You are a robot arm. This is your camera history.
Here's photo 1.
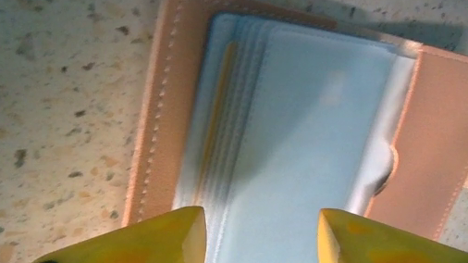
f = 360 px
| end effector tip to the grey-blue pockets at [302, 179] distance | 3cm |
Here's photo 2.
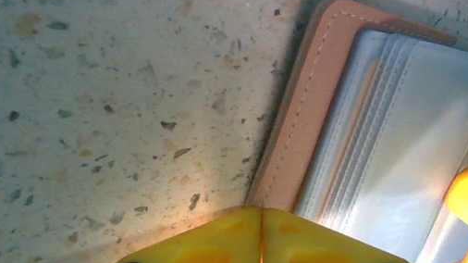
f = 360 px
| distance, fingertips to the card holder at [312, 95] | 4cm |
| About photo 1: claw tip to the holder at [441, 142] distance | 10cm |
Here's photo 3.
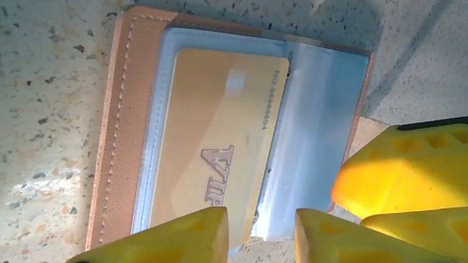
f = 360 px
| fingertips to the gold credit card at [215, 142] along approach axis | 4cm |
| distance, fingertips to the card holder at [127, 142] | 5cm |
